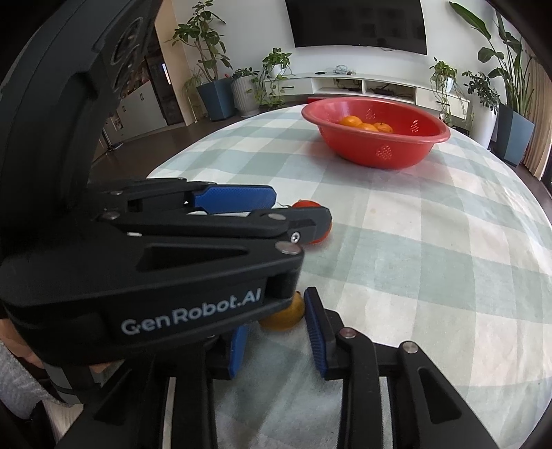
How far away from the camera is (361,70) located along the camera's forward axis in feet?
4.90

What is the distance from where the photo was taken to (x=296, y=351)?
0.11 meters

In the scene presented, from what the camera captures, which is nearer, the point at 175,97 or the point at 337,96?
the point at 337,96

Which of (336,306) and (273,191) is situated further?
(273,191)

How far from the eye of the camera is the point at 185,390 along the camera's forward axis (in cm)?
4.6

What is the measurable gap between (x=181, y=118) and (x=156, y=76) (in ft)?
2.86

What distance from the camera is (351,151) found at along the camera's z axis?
0.672 ft

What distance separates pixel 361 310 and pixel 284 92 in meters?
2.23

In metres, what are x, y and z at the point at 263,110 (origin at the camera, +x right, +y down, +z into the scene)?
(-0.147, -1.429, 2.029)

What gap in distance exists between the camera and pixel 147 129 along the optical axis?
2.95 metres

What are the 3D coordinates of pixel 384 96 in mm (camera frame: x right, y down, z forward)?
(984, -1305, 1413)

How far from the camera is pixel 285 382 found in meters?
0.10

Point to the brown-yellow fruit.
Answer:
(284,316)

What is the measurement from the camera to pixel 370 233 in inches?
6.17

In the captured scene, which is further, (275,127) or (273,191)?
(275,127)

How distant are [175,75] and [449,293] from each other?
11.045 ft

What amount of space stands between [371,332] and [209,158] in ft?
1.00

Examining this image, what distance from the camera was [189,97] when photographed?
230.6 cm
